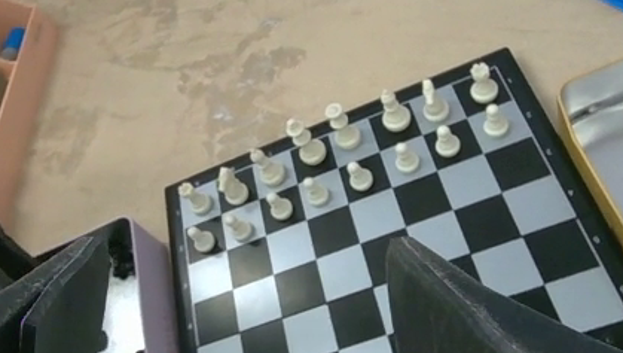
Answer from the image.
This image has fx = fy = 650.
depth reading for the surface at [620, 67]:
401 mm
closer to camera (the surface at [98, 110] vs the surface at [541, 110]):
the surface at [541, 110]
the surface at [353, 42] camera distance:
544 mm
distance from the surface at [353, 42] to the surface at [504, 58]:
131 mm
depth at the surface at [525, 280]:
383 mm
